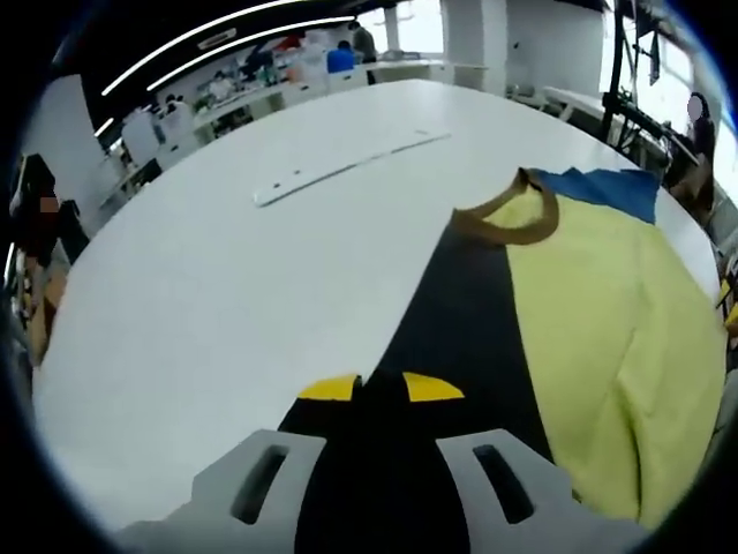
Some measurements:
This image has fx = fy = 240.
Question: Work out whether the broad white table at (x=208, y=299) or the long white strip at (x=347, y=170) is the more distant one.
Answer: long white strip

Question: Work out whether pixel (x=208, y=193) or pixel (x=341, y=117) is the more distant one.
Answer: pixel (x=341, y=117)

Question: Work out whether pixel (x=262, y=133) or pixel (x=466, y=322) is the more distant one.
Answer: pixel (x=262, y=133)

